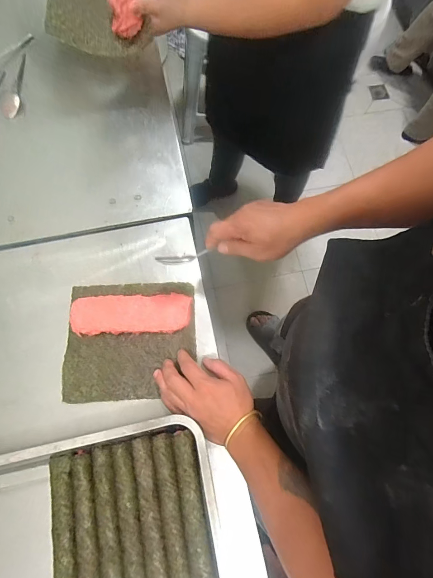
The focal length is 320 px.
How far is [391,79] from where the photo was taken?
1.694 m

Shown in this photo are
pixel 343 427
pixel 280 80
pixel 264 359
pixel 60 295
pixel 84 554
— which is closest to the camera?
pixel 343 427

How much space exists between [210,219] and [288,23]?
971mm

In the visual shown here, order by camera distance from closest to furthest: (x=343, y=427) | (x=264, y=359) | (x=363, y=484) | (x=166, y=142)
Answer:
(x=363, y=484), (x=343, y=427), (x=166, y=142), (x=264, y=359)

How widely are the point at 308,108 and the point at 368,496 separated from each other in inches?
35.33

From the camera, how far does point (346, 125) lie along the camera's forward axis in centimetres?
165.4

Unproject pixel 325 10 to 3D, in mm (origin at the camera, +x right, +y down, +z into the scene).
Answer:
(174, -440, 513)

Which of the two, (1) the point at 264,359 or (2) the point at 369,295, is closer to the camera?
(2) the point at 369,295

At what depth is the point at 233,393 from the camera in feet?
1.447

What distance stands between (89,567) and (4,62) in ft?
2.978

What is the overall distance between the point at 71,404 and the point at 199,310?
0.785 feet

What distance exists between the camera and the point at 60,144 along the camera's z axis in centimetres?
63.2

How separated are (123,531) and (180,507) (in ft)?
0.252

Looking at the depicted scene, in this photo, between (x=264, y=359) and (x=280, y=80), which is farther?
(x=264, y=359)

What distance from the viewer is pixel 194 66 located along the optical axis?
49.98 inches

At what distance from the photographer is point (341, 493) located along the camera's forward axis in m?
0.223

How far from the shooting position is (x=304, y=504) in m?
0.325

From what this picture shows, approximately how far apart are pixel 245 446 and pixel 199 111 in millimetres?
1394

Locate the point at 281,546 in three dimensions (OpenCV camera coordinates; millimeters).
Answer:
(65, 254, 306)

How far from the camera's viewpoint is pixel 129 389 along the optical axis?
0.493m

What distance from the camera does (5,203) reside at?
596mm

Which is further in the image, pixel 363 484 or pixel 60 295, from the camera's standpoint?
pixel 60 295

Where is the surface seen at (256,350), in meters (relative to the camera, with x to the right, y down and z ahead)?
(0.164, 0.246, 1.268)
